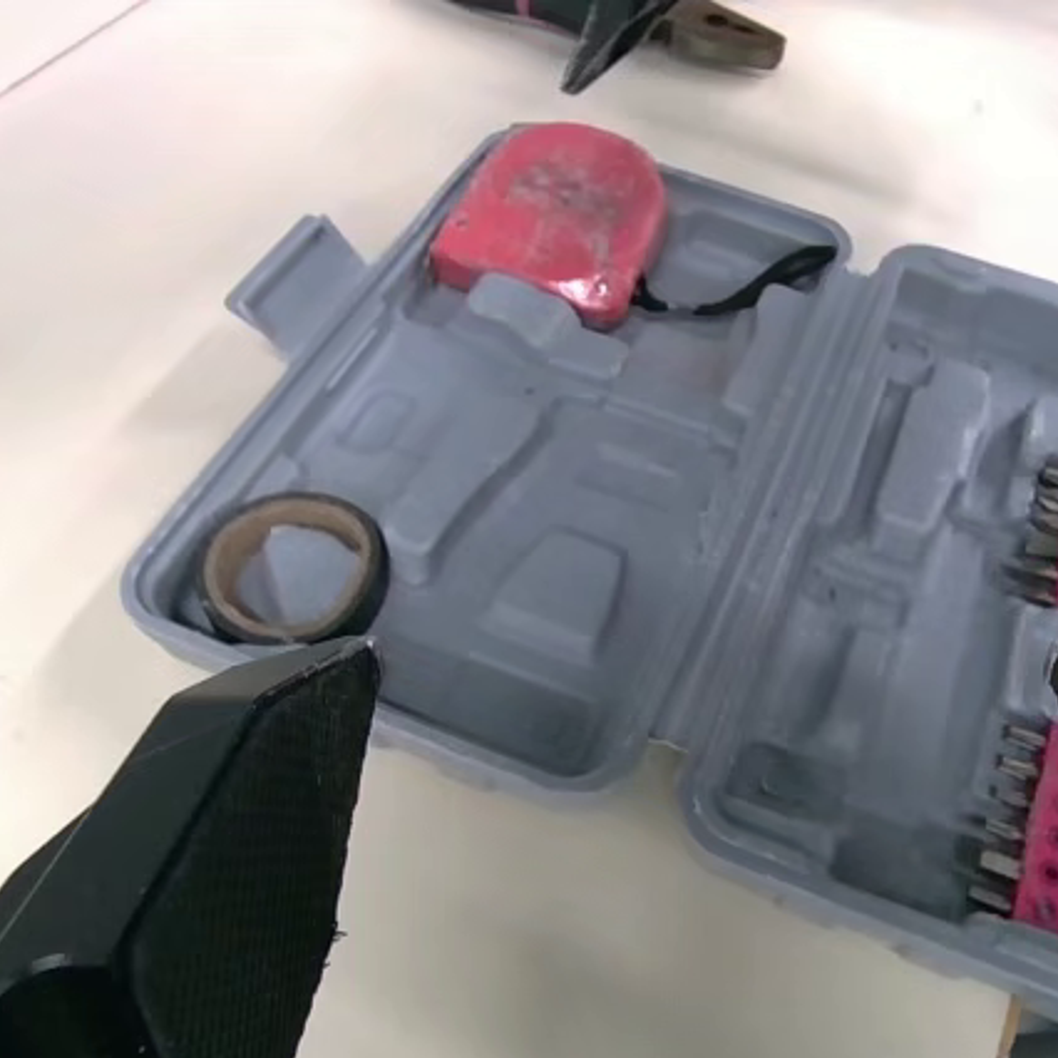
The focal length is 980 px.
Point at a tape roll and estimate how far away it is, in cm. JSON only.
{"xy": [294, 562], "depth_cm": 22.7}
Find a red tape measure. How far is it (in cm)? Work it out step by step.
Location: (545, 222)
Edge pixels: (465, 190), (659, 245)
Size in pixels = sqrt((659 - 465)**2 + (245 - 190)**2) = 202 px
True size ~ 6.1 cm
Distance from the camera = focal length * true size / size in pixels = 980 * 6.1 / 202 = 29.6 cm
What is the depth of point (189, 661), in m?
0.212
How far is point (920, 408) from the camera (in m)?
0.259
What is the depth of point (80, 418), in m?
0.263
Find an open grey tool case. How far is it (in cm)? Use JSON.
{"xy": [579, 537], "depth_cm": 23.7}
